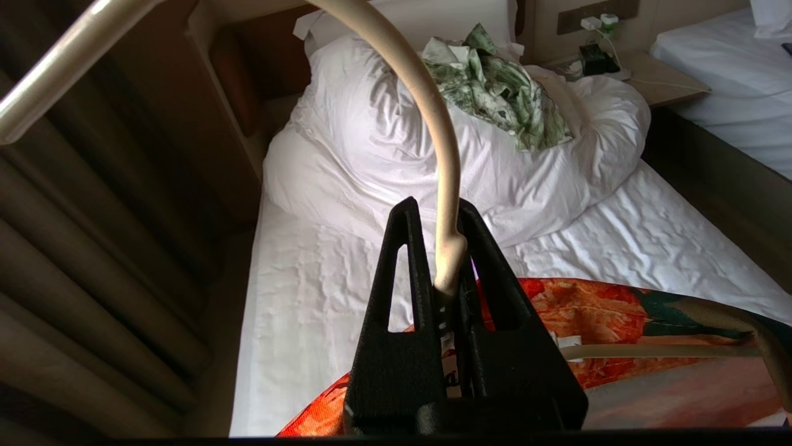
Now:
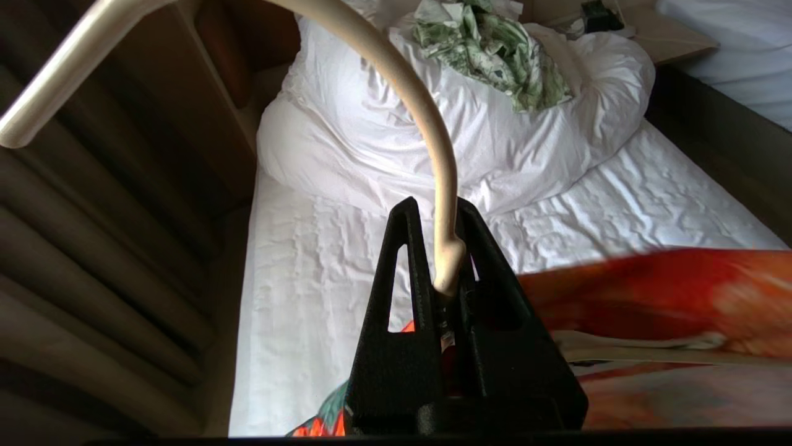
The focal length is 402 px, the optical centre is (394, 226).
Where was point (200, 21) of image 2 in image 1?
[214, 53]
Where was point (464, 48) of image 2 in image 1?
[469, 89]
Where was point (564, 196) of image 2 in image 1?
[564, 232]
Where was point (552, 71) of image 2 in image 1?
[553, 113]
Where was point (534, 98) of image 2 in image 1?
[536, 138]
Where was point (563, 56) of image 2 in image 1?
[564, 98]
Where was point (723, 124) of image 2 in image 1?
[716, 164]
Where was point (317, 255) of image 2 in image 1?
[320, 284]
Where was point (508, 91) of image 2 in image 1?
[511, 131]
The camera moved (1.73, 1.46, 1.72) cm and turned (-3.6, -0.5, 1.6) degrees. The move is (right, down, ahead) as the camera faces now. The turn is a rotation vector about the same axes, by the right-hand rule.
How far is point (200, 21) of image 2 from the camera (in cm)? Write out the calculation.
In image 1: (214, 53)
Lens distortion: small
Corrected for the turn = (214, 53) rotated by (3.6, 0.5, -1.6) degrees = (208, 28)
Disparity in x = 208 − 200 = 8 px, too small to triangulate
Depth by eye ≈ 127.0 cm
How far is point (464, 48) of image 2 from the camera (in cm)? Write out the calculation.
In image 1: (469, 89)
Lens distortion: small
Corrected for the turn = (469, 89) rotated by (3.6, 0.5, -1.6) degrees = (470, 58)
Disparity in y = 58 − 48 = 10 px
Pixels from centre = 58 − 226 = -168 px
Depth = (focal length × move down − pixels from centre × move ahead) ÷ disparity = (402 × 1.46 − (-168) × 1.72) ÷ 10 = (586.92 − (-288.96)) ÷ 10 = 875.88 ÷ 10 = 87.6 cm
